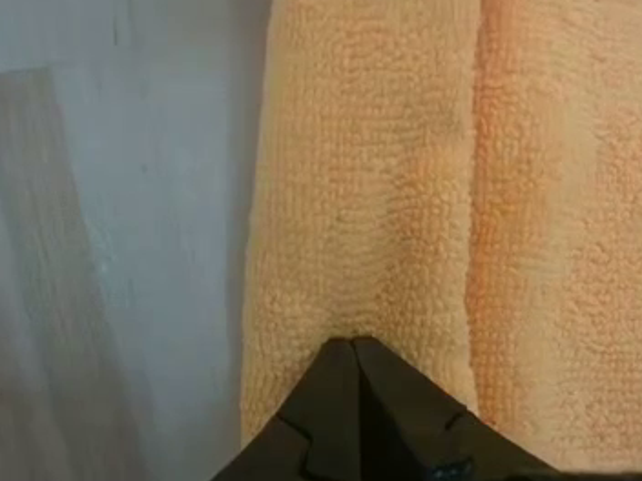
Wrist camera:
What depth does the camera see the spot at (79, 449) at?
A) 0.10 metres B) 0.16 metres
A
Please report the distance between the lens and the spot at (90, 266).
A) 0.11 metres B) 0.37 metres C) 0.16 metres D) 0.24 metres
A
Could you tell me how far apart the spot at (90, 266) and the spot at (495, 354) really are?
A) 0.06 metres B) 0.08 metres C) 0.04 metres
B
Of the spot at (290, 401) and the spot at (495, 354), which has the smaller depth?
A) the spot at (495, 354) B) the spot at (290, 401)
B
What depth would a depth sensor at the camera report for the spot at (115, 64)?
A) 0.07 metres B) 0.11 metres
B
